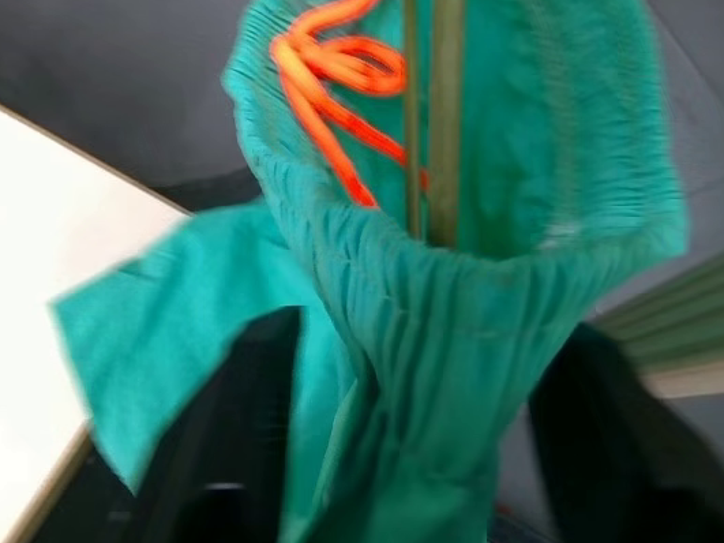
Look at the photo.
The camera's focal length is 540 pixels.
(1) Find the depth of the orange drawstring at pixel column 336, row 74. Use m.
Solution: 0.124 metres
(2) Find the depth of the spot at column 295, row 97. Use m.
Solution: 0.120 metres
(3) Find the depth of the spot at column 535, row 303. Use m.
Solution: 0.065 metres
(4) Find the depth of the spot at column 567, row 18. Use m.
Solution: 0.108 metres
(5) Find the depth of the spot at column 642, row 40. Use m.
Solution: 0.100 metres
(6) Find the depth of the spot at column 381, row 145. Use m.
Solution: 0.127 metres
